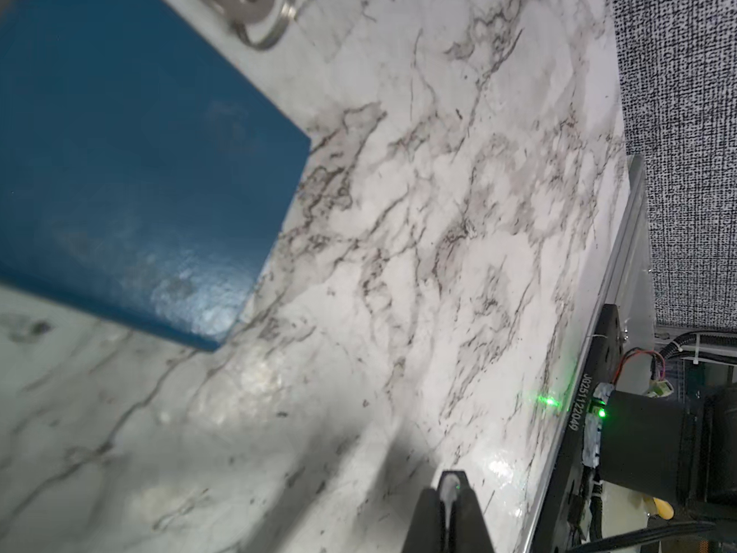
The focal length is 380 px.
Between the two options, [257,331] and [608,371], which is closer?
[257,331]

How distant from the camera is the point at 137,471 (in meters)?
0.076

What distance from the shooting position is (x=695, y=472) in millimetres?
183

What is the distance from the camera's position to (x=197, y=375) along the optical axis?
3.22 inches

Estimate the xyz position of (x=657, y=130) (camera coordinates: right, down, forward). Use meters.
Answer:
(0.313, -0.150, 0.362)

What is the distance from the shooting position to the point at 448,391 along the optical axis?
14.0 centimetres

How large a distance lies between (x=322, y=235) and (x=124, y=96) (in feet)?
0.154

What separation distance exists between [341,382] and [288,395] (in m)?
0.016

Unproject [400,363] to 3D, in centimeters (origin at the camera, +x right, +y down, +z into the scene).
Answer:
(1.1, 2.7, 12.1)

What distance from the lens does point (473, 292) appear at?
0.491ft

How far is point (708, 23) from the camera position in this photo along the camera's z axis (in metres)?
0.291

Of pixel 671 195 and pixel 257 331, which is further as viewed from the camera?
pixel 671 195

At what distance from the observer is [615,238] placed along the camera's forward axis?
1.033 feet

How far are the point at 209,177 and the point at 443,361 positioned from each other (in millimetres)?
98

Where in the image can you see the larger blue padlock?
[83,184]

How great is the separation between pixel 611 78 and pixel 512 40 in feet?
0.598

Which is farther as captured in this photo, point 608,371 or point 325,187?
point 608,371

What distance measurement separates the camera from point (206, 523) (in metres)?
0.083
